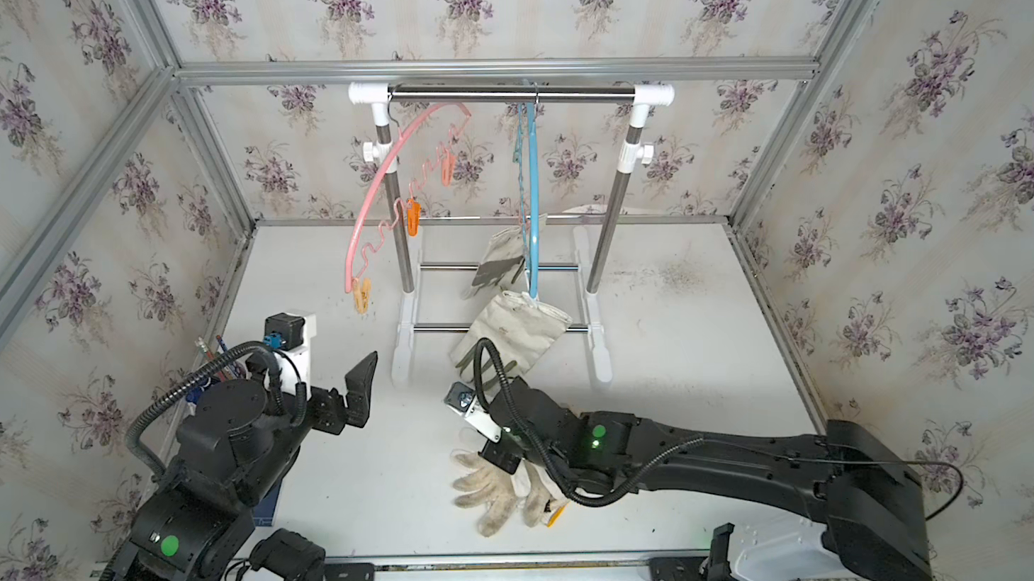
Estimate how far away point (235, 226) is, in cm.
123.0
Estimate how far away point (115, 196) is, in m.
0.841
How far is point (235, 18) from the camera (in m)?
0.909
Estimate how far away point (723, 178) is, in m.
1.211
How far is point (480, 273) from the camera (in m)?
0.978
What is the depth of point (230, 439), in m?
0.434
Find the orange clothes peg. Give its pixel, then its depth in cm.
(414, 217), 87.2 cm
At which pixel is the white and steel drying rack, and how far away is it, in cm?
(378, 98), 70.2 cm
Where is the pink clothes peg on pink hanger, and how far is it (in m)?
(448, 163), 0.926 m
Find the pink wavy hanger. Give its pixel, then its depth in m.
(351, 242), 0.725 m
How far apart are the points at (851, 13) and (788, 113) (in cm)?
20.6
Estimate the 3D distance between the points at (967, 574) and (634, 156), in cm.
76.3
